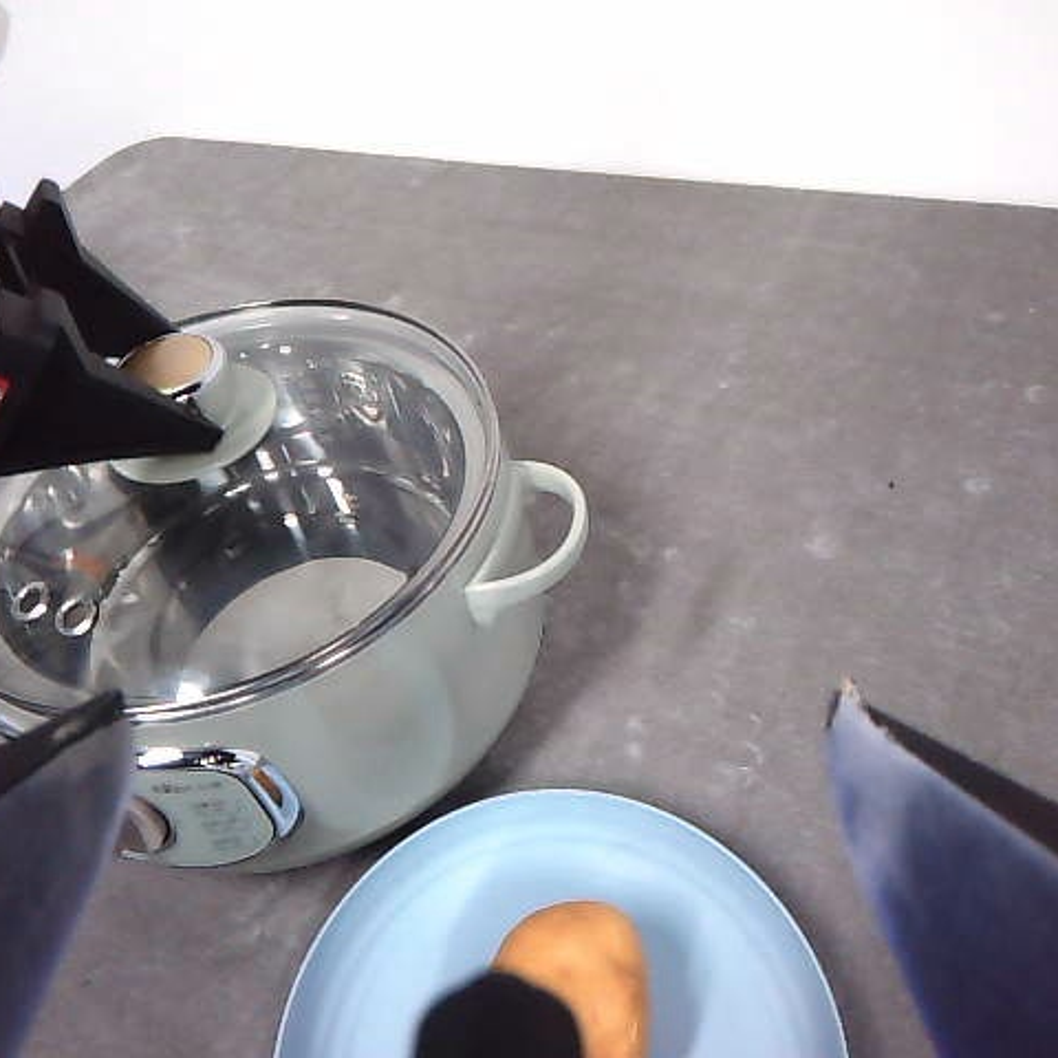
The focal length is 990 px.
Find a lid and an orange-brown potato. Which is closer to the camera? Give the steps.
Lid: pixel (203, 589), depth ≈ 52.7 cm
Orange-brown potato: pixel (576, 948), depth ≈ 33.6 cm
Comparison: 33.6 < 52.7
Closer to the camera: orange-brown potato
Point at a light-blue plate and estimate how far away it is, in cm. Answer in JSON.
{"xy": [417, 926], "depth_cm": 40.2}
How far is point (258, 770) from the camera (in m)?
0.355
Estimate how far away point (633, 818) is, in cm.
40.5
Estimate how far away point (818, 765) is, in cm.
42.8
